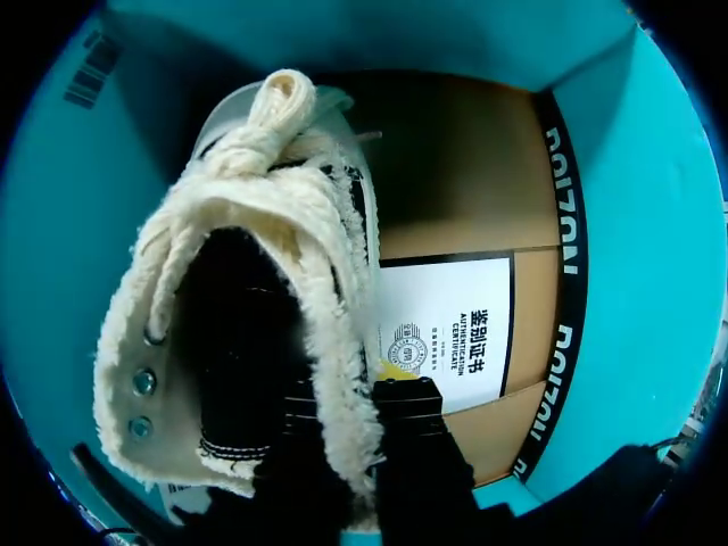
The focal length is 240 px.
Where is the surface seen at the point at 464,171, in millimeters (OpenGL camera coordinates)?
(65, 65, -138)

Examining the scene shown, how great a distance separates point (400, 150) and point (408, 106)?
0.037m

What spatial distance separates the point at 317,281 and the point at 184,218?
42 mm

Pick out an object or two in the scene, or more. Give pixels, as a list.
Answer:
- cream canvas shoe (229,296)

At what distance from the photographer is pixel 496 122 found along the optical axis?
134 mm

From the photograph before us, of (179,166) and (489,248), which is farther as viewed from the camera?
(489,248)

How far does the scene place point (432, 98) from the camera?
0.434 feet

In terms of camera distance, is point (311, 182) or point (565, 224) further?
point (565, 224)

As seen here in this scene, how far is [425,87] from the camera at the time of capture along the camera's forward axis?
0.131 meters

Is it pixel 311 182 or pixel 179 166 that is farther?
pixel 179 166

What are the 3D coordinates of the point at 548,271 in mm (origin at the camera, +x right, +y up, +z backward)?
(140, 0, -144)

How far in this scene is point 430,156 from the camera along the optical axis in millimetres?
137

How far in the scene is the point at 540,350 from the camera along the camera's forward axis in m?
0.148

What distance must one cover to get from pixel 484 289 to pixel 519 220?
0.185 ft

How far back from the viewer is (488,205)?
14.0cm

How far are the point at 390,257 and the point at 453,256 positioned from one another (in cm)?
4.0

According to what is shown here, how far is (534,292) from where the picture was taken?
0.477 feet

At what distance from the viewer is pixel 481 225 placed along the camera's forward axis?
0.141 meters
